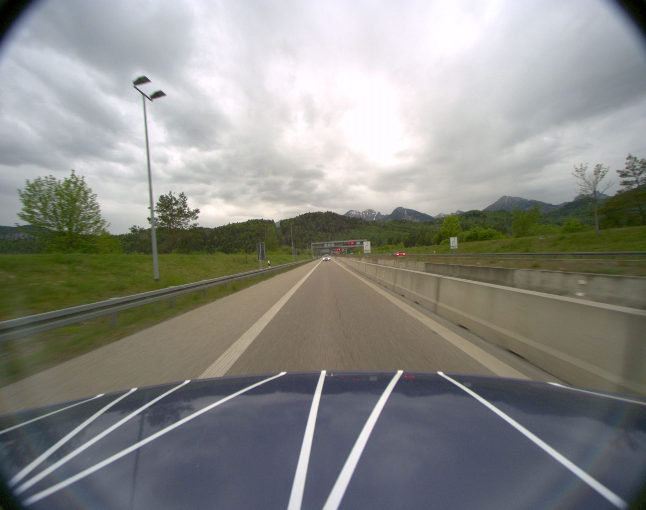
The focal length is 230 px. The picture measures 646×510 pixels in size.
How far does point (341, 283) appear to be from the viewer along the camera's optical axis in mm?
12997

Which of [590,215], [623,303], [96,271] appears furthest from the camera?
[590,215]

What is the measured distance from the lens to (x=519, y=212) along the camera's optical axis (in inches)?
1513

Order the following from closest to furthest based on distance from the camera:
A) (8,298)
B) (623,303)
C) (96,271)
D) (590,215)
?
(623,303) → (8,298) → (96,271) → (590,215)

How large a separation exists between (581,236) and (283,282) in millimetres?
32528

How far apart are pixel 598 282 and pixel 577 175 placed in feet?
96.5

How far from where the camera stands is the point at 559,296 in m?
6.31

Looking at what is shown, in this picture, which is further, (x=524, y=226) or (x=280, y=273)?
(x=524, y=226)

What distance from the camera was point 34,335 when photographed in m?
3.66

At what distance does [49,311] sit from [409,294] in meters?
11.1

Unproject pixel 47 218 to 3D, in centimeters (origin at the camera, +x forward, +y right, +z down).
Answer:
(1634, -1991, -283)

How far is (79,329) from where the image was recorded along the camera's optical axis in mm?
4254

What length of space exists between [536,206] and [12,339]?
2034 inches

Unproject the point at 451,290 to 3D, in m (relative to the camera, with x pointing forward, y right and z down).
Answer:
(4.92, 2.76, 0.71)

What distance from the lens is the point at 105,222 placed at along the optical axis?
18190 millimetres

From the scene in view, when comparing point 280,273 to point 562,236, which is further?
point 562,236

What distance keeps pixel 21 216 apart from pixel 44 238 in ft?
6.43

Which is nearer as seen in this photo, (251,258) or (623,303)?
(623,303)

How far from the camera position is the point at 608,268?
644 centimetres

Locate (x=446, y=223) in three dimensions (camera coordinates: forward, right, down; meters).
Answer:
(48.70, 26.25, -7.42)

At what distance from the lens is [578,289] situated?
5903mm

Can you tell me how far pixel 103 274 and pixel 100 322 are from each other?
9.32 meters

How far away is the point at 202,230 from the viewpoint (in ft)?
91.6
